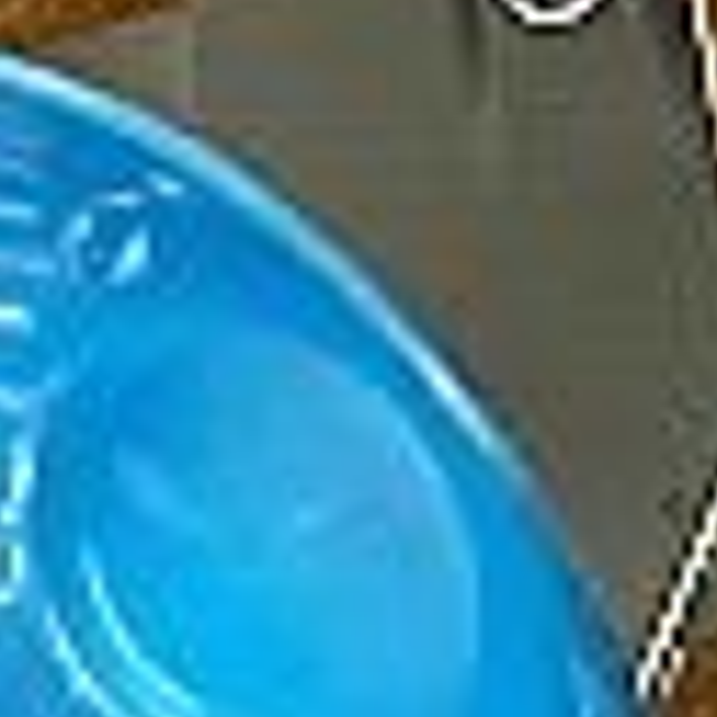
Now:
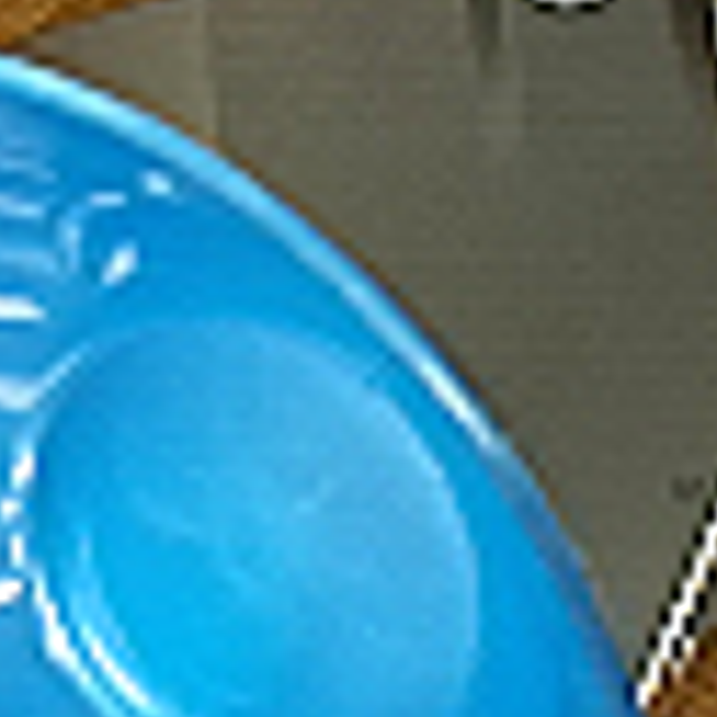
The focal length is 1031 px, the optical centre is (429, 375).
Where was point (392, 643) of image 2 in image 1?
moved
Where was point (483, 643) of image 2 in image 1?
moved
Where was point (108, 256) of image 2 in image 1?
moved
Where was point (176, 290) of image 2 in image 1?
moved
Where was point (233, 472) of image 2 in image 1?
moved
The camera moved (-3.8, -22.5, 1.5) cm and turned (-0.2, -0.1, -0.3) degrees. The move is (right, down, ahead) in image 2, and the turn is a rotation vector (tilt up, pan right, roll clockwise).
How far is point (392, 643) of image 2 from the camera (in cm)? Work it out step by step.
Match in image 1: it moved, so can't triangulate
Depth: about 16.4 cm
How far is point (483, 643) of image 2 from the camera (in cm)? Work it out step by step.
Match in image 1: it moved, so can't triangulate
Depth: about 15.4 cm
